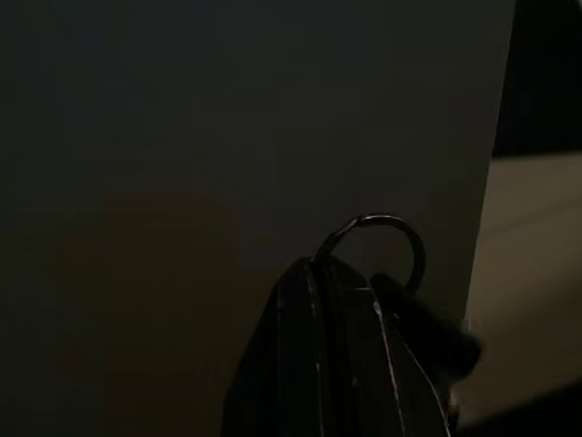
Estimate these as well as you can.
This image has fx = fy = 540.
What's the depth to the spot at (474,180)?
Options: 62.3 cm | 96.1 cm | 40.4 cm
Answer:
40.4 cm
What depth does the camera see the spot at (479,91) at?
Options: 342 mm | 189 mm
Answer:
342 mm
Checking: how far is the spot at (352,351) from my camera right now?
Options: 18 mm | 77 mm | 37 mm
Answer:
77 mm
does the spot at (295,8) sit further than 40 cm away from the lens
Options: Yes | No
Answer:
No
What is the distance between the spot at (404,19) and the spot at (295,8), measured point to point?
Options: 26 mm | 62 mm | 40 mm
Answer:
62 mm
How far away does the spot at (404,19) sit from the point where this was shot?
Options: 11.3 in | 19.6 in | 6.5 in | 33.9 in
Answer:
11.3 in
